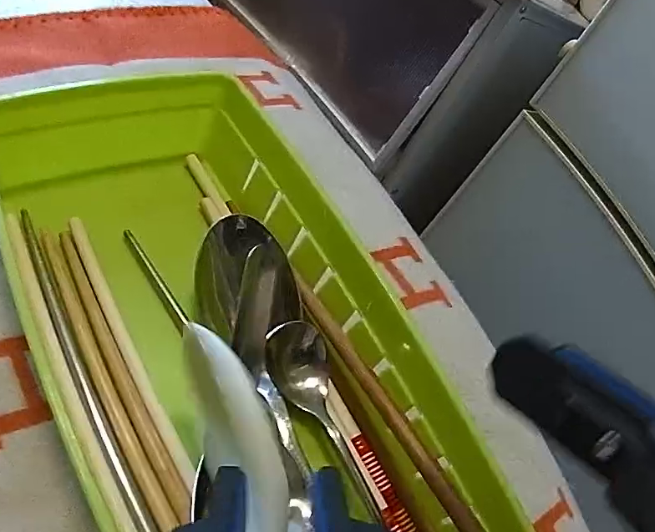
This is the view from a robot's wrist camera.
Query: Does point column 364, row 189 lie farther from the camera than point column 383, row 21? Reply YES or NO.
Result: NO
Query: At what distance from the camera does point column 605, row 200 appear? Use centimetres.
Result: about 49.8cm
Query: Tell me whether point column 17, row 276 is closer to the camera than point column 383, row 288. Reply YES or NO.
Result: YES
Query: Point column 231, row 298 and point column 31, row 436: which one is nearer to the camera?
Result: point column 31, row 436
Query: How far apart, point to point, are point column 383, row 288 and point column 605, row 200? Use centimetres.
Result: about 43.0cm
